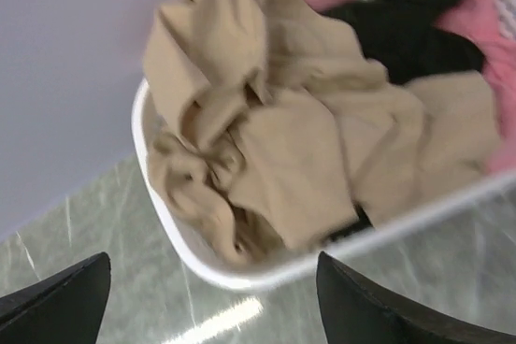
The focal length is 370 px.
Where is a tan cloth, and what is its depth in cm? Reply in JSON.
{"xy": [288, 131], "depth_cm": 29.5}
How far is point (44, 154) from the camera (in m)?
0.391
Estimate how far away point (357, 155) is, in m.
0.287
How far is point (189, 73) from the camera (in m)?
0.265
